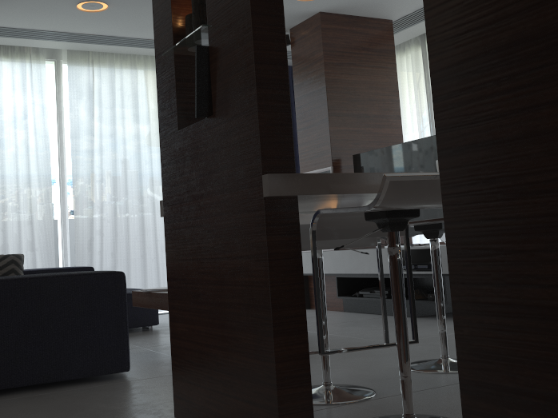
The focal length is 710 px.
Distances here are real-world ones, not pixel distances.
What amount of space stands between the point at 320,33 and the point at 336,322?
97.9 inches

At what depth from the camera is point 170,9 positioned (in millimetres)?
2404

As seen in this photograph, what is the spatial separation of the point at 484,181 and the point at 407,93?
20.8 ft

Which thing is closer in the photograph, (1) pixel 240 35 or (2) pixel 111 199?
(1) pixel 240 35

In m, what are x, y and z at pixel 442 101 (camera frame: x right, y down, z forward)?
(0.30, -0.20, 1.32)

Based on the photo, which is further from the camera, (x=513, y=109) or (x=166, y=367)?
(x=166, y=367)

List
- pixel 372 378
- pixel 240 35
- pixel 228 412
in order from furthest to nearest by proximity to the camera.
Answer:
pixel 372 378 → pixel 228 412 → pixel 240 35

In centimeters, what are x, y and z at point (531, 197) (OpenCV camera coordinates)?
(40, -2, 116)

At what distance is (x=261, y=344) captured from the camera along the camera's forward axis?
1.93 m

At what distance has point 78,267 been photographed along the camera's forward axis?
19.3 ft

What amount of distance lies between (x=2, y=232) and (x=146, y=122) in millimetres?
1752

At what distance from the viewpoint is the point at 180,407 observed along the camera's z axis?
2.43 metres

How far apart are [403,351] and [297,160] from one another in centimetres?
567

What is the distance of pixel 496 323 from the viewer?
1.23 metres

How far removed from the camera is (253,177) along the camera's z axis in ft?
6.36

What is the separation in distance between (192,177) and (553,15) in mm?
1388

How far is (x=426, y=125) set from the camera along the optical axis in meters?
7.19

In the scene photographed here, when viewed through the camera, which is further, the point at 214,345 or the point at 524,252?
the point at 214,345

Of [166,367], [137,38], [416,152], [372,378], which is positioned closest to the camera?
[372,378]

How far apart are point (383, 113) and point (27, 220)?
335 centimetres

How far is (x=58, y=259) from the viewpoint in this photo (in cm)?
654

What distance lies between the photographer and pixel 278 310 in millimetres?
1887

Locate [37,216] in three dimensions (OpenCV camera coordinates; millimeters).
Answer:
(-2231, 69, 6387)
